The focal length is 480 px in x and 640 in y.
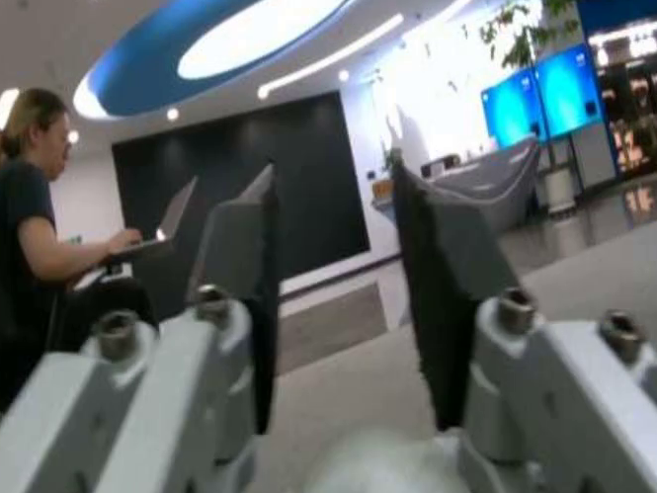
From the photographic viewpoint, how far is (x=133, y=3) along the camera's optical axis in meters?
4.18

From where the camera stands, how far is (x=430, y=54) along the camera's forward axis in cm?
610.1

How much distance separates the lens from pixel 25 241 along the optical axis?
127.7 cm

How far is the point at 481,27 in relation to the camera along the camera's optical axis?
6033mm

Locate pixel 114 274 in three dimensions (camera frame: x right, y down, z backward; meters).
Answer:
(-0.690, 0.066, -1.484)

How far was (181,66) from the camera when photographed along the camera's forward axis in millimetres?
5337

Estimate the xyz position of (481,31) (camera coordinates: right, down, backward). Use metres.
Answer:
(1.938, -2.069, -6.037)

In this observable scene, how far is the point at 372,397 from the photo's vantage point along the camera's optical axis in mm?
1924

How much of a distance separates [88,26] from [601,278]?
4.36 m

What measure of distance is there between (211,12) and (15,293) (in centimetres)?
386.5

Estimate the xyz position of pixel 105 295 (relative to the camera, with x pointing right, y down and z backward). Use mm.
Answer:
(-705, 116, -1458)

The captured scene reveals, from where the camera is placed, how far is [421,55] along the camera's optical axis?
6.11 m

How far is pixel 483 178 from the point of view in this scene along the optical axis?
595.7 cm

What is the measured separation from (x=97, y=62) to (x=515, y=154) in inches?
194.30

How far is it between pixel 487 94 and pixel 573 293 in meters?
4.08

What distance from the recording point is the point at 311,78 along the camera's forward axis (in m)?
6.09
